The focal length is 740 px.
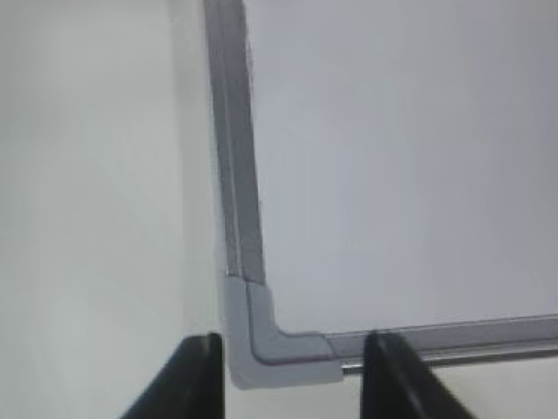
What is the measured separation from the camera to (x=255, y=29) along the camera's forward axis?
0.34 metres

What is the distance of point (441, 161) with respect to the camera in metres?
0.34

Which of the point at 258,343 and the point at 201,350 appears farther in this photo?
the point at 258,343

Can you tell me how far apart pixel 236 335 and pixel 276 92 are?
0.11 metres

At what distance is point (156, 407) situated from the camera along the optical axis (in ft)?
0.30

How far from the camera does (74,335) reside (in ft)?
1.07

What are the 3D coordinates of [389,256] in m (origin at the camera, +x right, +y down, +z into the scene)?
(0.050, 0.021, 0.334)

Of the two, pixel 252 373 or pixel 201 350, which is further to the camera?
pixel 252 373

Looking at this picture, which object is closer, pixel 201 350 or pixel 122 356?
pixel 201 350

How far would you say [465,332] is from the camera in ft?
1.09

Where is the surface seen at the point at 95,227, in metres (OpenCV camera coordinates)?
(-0.083, 0.008, 0.333)

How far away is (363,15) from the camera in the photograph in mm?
345

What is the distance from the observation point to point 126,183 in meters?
0.34

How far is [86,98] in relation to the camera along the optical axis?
339mm

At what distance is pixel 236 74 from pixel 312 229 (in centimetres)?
8.0

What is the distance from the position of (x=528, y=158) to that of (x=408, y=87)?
0.07 meters

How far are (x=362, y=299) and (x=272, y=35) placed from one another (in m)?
0.13

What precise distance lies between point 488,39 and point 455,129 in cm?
4.7

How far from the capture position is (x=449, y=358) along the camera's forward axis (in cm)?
32.9

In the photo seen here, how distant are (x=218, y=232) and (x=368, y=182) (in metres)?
0.07

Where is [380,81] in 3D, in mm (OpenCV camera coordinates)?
(47, -59, 342)
